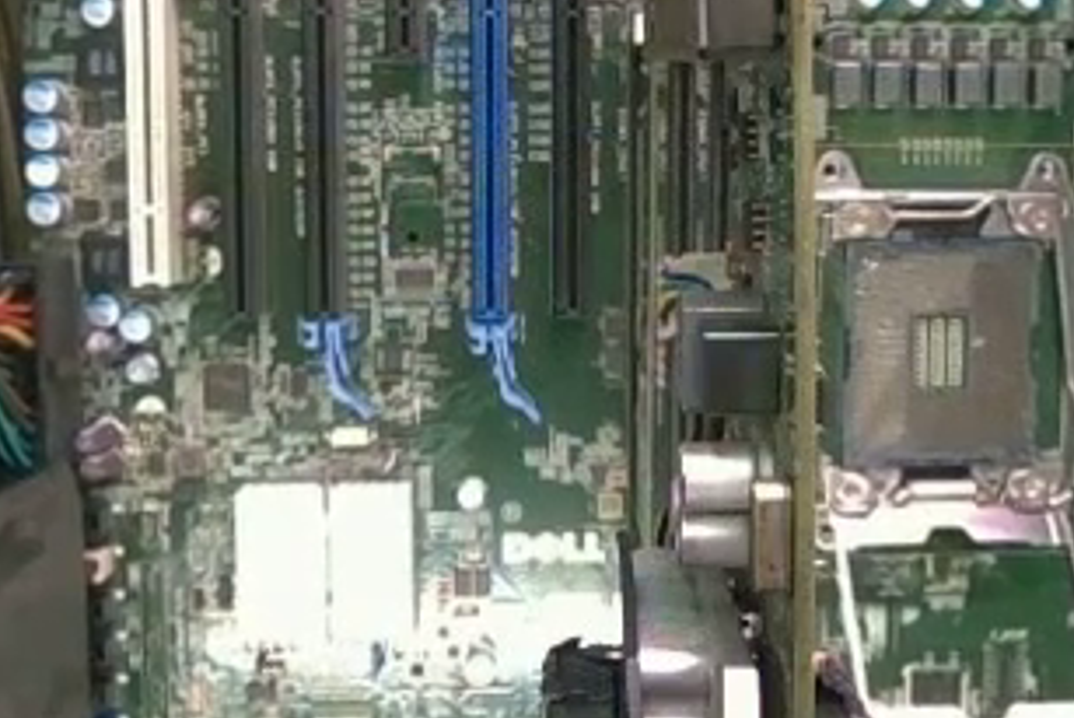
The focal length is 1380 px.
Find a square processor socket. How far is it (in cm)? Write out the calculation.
Pixel: (942, 380)
Edges: (936, 468), (947, 240)
Size in pixels = √((947 − 936)² + (468 − 240)²) = 228 px
True size ≈ 5.9 cm
Depth = focal length × true size ÷ size in pixels = 1380 × 5.9 ÷ 228 = 35.7 cm
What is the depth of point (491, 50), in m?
0.34
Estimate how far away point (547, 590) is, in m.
0.35
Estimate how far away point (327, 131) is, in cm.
34.3
